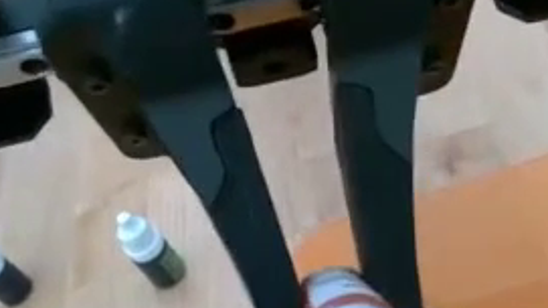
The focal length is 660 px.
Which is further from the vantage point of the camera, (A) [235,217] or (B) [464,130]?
(B) [464,130]

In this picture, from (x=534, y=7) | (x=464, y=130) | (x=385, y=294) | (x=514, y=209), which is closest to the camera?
(x=385, y=294)

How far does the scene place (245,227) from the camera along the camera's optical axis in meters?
0.12

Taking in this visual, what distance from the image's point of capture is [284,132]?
368 mm

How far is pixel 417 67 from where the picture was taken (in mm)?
126

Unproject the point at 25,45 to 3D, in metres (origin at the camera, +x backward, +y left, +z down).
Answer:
(-0.144, 0.053, -0.023)

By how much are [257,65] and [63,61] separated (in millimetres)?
52

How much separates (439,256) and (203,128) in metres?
0.14

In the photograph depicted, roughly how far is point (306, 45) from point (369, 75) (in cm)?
4.1

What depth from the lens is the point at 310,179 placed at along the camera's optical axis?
1.109 ft

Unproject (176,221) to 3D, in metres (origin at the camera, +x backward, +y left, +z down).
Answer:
(-0.350, 0.052, 0.037)

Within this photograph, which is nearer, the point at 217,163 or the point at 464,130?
the point at 217,163

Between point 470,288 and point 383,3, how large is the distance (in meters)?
0.17

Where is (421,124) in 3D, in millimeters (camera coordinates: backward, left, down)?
(-340, -77, -15)

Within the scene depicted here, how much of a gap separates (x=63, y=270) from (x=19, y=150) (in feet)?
0.40

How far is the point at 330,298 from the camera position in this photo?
0.10 m

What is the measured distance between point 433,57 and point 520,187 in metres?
0.10

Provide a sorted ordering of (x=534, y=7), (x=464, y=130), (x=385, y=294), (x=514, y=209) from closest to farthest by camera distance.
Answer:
(x=385, y=294) < (x=534, y=7) < (x=514, y=209) < (x=464, y=130)

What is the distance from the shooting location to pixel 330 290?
4.27 inches

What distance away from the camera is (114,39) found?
0.12 m

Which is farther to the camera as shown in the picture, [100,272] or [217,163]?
[100,272]

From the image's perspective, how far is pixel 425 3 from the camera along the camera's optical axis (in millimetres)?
124

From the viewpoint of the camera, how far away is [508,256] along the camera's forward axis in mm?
248
